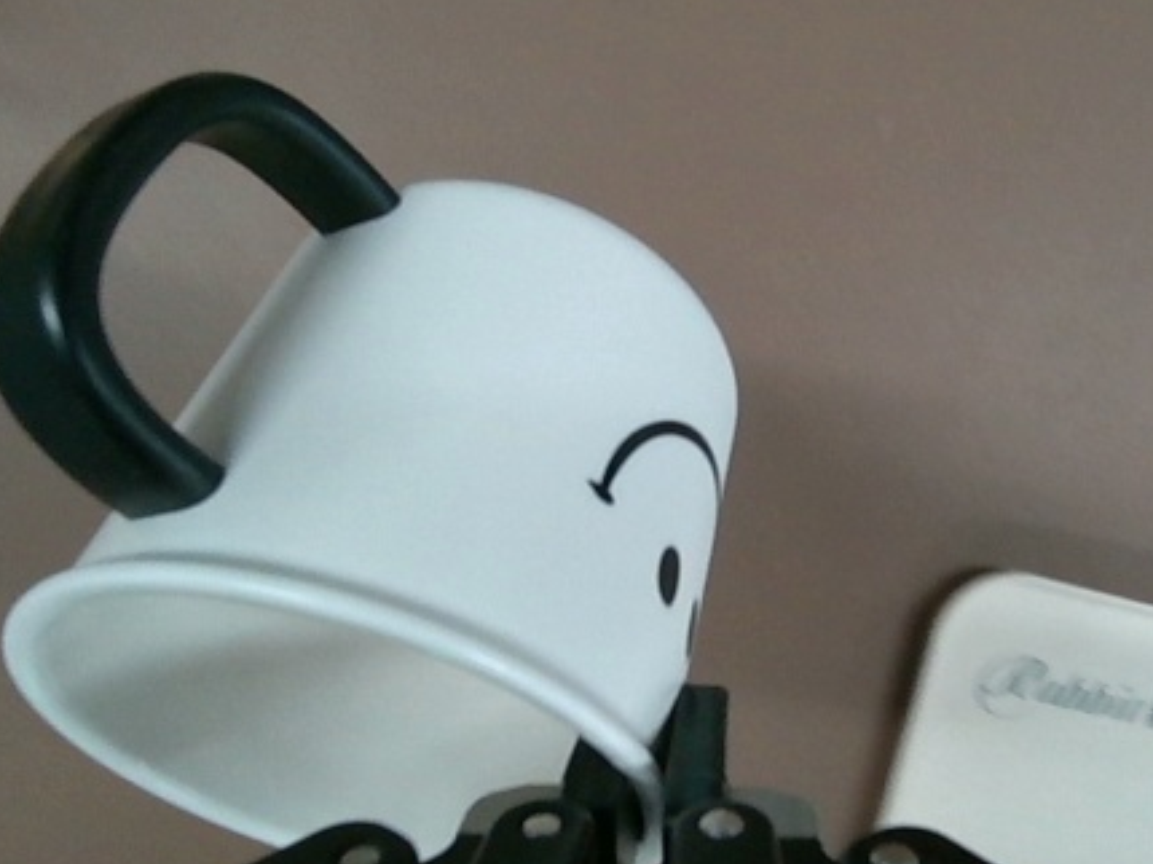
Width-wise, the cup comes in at 99 mm.
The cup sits 129 mm from the camera.
